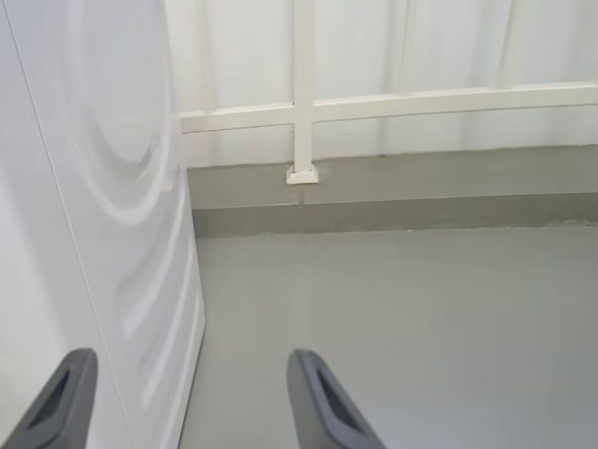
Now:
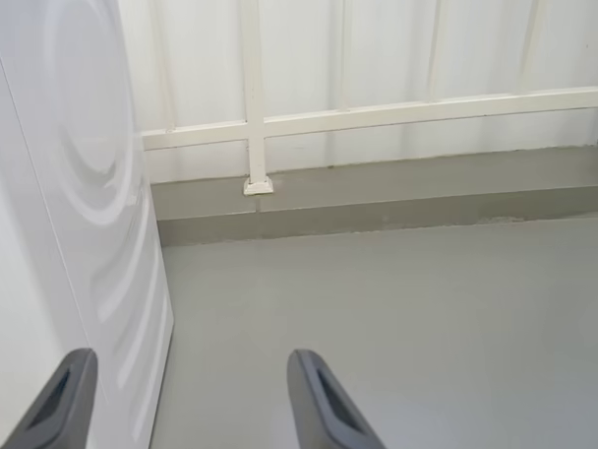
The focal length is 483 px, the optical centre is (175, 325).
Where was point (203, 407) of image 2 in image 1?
[234, 422]
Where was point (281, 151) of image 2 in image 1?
[330, 136]
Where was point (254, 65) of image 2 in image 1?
[304, 43]
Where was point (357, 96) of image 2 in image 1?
[417, 80]
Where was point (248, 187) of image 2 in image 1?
[291, 176]
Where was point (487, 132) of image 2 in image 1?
[559, 123]
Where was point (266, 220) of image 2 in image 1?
[309, 213]
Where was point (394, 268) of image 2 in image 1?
[451, 272]
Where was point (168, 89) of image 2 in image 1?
[209, 67]
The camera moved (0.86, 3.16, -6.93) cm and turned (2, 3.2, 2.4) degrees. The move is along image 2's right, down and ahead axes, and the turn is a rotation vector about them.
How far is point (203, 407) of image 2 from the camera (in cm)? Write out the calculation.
Match in image 1: (234, 422)
Lens distortion: small
Corrected for the turn = (234, 422) rotated by (-2, -3.2, -2.4) degrees = (211, 437)
Disparity in y = 437 - 407 = 30 px
Pixels from centre = 437 - 325 = 112 px
Depth = (focal length * move down - pixels from centre * move ahead) / disparity = (483 * 3.16 - 112 * (-6.93)) / 30 = (1526.28 - (-776.16)) / 30 = 2302.44 / 30 = 76.7 cm
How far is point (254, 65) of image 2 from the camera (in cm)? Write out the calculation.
Match in image 1: (304, 43)
Lens distortion: small
Corrected for the turn = (304, 43) rotated by (-2, -3.2, -2.4) degrees = (262, 64)
Disparity in x = 262 - 254 = 8 px, too small to triangulate
Estimated depth ~ 110.4 cm
